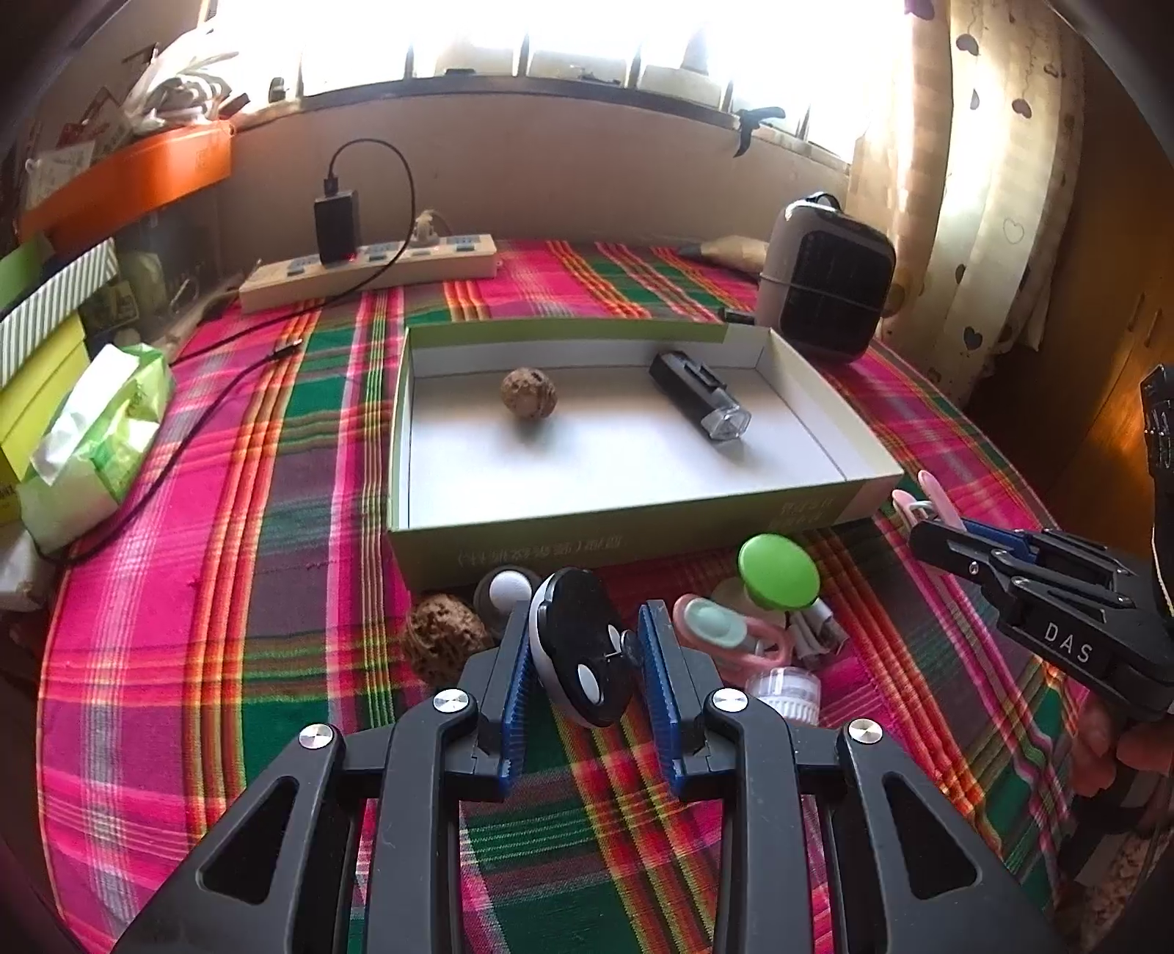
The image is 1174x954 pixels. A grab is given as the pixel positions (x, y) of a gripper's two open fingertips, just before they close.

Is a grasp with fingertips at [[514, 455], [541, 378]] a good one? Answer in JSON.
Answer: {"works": true}

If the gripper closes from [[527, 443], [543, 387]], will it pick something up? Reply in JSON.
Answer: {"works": true}

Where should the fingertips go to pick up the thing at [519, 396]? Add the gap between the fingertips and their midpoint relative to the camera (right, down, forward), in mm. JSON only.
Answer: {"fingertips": [[496, 390], [571, 429]], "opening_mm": 51, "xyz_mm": [-28, -47, 229]}

